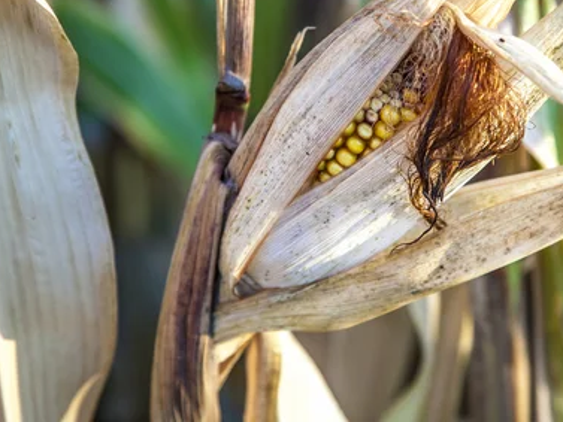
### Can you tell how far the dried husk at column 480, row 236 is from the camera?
Looks like 550 millimeters.

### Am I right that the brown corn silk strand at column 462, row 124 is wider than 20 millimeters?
yes

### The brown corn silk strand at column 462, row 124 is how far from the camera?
531 millimeters from the camera.

